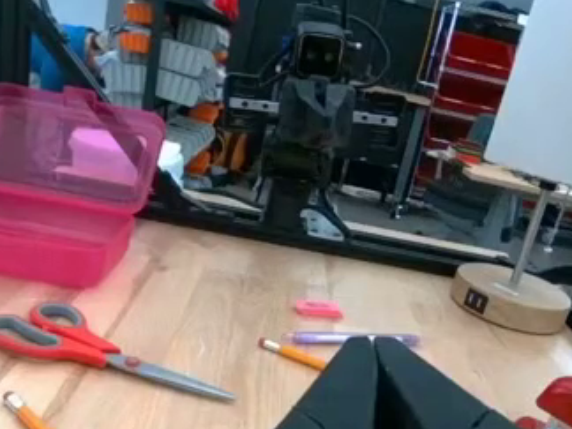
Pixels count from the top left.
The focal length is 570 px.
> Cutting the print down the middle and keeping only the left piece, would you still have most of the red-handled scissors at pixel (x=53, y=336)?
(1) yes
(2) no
1
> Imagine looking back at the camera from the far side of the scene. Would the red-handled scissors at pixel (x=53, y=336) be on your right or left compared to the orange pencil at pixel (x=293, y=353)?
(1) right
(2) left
1
